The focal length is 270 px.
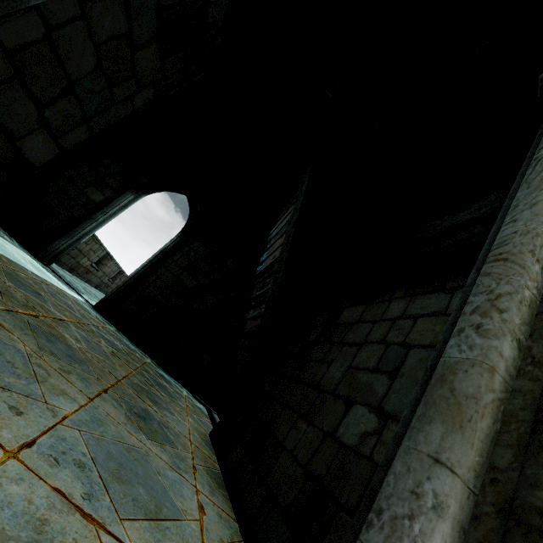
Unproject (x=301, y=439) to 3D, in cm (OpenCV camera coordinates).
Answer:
(29, 161, 261)

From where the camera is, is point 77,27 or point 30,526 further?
point 77,27

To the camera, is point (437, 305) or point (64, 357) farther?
point (64, 357)

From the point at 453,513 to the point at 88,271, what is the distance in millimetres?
14140

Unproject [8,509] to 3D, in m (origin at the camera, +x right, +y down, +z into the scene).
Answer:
(-0.96, 0.87, 1.00)

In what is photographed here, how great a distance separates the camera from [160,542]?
1.46 metres

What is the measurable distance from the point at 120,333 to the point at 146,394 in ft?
13.4

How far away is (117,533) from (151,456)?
3.47 feet

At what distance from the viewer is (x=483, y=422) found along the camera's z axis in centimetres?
67

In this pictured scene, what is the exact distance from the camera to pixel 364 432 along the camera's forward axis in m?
2.06

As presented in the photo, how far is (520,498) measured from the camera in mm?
545

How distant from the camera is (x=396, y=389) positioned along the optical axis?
2139 mm

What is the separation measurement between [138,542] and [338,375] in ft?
6.91

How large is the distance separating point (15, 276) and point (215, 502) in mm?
4083

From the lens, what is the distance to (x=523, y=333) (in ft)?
2.60

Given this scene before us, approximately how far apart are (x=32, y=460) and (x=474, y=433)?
1800 mm

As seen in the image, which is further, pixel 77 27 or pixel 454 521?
pixel 77 27

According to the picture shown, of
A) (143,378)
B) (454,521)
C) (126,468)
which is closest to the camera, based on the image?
(454,521)

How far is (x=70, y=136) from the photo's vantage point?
8.91 feet

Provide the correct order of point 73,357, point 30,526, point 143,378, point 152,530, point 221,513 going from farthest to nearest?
1. point 143,378
2. point 73,357
3. point 221,513
4. point 152,530
5. point 30,526

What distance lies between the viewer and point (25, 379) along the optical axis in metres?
1.82

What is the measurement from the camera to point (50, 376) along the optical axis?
6.98 ft

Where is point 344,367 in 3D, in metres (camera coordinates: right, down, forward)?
(0.79, 1.04, 2.93)
